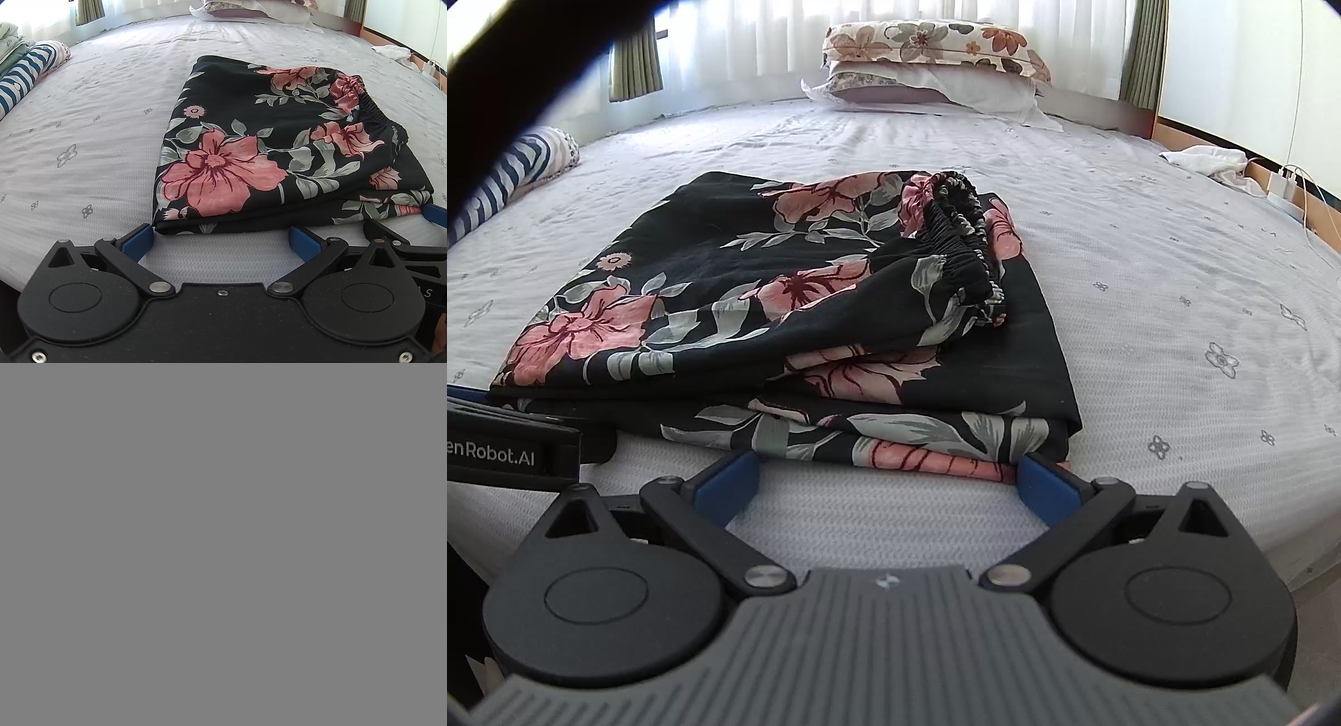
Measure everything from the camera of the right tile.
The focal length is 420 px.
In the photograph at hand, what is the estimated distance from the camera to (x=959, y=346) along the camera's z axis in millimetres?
198

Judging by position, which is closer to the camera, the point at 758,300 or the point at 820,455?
the point at 820,455

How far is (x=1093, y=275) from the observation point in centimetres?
29.6

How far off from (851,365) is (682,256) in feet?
0.629

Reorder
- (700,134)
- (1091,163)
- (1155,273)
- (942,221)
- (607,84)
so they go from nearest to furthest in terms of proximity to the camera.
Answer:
(942,221) < (1155,273) < (1091,163) < (700,134) < (607,84)

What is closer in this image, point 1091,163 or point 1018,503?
point 1018,503

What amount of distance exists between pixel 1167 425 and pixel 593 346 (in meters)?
0.294

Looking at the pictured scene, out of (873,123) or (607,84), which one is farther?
(607,84)

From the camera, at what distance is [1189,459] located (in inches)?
5.98

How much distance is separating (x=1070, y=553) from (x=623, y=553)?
7.6 centimetres

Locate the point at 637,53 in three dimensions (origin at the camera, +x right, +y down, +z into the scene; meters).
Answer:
(-1.049, -1.247, 1.125)

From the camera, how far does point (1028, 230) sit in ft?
1.172

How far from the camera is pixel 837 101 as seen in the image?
108.1 cm

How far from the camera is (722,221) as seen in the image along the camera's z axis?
0.315 m

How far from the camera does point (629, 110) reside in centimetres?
137.4

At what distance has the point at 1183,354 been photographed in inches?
8.64

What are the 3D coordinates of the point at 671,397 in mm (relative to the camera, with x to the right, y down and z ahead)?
(-98, 18, 166)

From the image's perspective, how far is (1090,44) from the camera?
1.233 meters

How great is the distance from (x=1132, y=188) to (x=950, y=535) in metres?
0.669

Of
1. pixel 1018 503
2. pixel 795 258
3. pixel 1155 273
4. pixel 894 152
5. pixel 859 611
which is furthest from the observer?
pixel 894 152

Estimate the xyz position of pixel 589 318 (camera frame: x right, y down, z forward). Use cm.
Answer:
(-19.1, -2.4, 21.2)

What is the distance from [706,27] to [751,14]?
0.203m

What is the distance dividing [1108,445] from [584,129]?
1.904 metres
